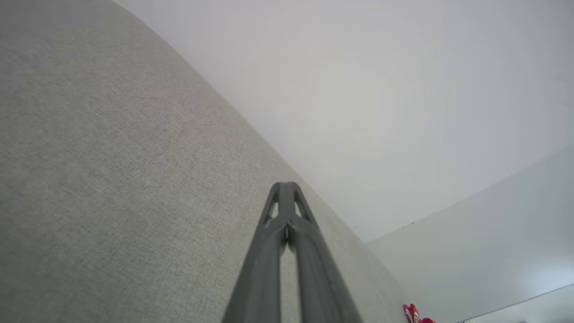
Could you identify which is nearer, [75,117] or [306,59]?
[75,117]

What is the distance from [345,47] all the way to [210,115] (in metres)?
0.355

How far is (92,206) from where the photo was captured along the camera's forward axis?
5.92 inches

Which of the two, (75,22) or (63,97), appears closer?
(63,97)

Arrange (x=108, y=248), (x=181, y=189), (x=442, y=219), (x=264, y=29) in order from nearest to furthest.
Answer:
(x=108, y=248), (x=181, y=189), (x=264, y=29), (x=442, y=219)

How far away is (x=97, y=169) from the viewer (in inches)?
6.58

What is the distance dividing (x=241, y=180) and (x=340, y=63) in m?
0.390

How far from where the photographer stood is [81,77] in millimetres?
207

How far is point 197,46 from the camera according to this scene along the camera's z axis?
20.32 inches

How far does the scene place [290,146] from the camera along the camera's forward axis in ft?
2.128

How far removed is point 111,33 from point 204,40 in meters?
0.248

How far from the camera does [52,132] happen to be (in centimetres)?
15.7

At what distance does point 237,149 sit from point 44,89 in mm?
214

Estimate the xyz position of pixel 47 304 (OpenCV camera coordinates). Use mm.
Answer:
(-133, 85, 112)

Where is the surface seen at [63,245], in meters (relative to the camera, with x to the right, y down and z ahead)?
(-0.137, 0.057, 0.128)

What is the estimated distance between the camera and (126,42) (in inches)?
11.80

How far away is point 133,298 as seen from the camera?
0.142 meters
